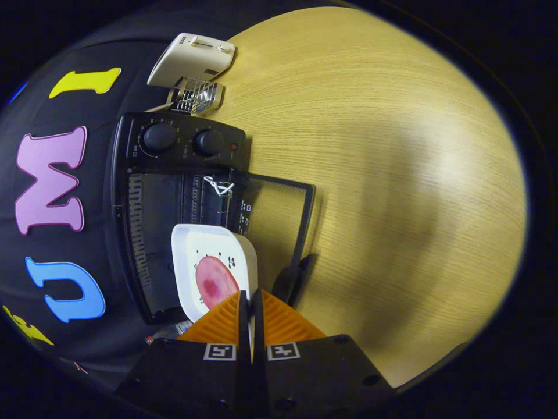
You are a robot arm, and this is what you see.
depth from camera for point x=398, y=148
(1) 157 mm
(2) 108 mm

(1)

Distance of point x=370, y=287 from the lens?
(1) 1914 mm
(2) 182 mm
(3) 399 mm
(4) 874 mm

(2)

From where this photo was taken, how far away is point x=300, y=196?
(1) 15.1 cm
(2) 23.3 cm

(2)

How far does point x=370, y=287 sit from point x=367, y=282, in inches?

0.3 in.

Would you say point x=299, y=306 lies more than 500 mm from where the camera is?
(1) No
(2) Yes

(1)

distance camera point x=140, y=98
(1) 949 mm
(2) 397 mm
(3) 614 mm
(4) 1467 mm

(2)

